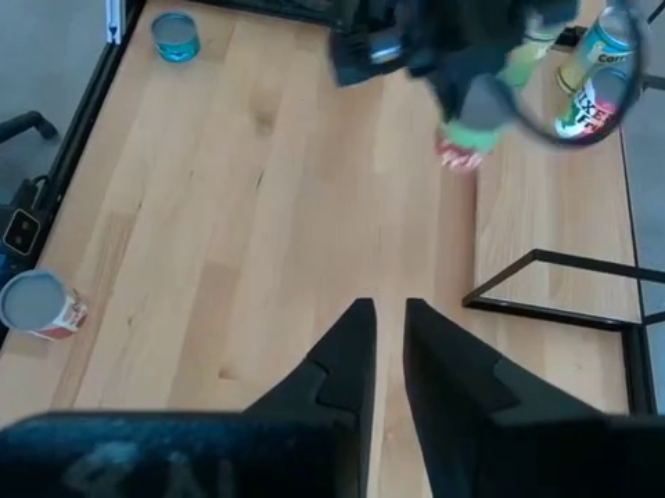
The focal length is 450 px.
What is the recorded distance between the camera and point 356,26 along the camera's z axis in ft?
1.147

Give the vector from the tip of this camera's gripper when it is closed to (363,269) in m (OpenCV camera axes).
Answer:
(0.027, 0.007, 0.451)

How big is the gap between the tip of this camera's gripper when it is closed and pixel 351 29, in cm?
30.8

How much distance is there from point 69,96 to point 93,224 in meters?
1.316

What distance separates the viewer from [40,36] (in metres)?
1.660

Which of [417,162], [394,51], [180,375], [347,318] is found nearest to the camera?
[347,318]

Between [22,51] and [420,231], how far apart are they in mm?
1770

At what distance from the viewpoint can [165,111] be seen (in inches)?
24.28

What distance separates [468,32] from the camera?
0.892 ft

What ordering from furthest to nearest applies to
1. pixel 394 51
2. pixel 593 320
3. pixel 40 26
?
pixel 40 26 → pixel 593 320 → pixel 394 51

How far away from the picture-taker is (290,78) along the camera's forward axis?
657 millimetres

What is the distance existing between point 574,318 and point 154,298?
0.510 metres

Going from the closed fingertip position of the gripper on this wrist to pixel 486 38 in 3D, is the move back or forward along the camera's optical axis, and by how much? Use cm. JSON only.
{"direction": "forward", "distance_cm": 16.2}

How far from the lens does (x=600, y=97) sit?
535 millimetres

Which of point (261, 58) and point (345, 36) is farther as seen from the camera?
point (261, 58)

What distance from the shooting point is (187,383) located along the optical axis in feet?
1.617

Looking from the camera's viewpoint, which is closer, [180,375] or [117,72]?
[180,375]

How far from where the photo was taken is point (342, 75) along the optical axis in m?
0.340

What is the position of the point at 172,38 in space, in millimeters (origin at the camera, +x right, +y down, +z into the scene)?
(-224, -296, 624)

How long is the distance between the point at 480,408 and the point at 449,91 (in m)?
0.350

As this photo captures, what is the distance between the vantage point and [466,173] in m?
0.626

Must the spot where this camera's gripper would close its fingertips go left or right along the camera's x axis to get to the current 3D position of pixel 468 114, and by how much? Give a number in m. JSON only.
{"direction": "right", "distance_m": 0.111}

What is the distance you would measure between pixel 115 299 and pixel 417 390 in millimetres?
506

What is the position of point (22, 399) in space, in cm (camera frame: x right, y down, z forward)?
(-32.6, 15.8, 47.3)

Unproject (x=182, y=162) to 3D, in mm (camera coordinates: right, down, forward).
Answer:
(-197, -114, 591)

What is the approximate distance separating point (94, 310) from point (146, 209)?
13.5cm

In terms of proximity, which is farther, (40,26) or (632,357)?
(40,26)
